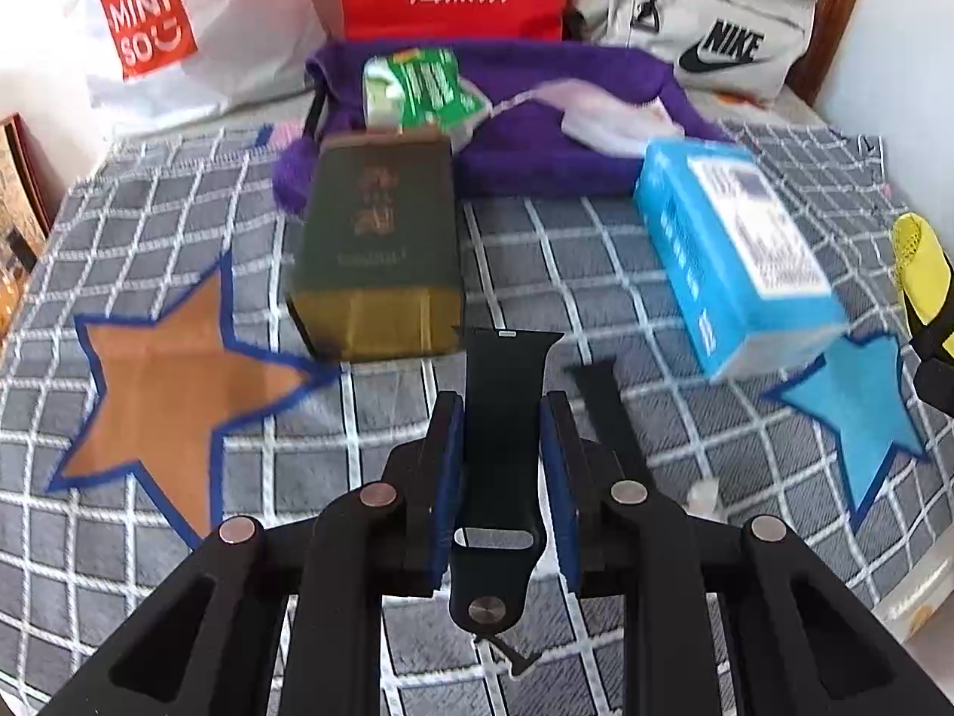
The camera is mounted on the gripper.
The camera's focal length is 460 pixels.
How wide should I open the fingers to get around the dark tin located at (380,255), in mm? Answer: 75 mm wide.
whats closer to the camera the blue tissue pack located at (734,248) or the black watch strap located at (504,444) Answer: The closer one is the black watch strap.
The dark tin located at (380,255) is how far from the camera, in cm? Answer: Roughly 19.8 cm from the viewpoint.
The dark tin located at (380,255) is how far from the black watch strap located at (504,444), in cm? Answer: Roughly 11.1 cm.
